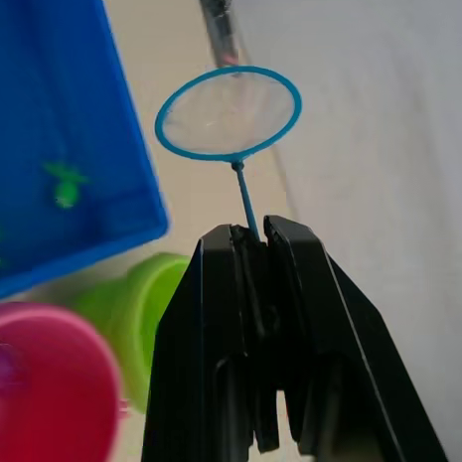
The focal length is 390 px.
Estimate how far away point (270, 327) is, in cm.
6.4
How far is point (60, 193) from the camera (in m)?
0.29
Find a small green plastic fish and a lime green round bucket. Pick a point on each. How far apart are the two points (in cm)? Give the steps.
Small green plastic fish: pixel (67, 191), depth: about 29.7 cm
Lime green round bucket: pixel (124, 307), depth: about 24.3 cm
Difference in the image plane: about 9.6 cm
Depth difference = 29.7 - 24.3 = 5.4 cm
Straight-line distance = sqrt(difference in the image plane^2 + depth difference^2) = sqrt(9.6^2 + 5.4^2) = 11.0 cm
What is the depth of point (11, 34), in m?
0.29
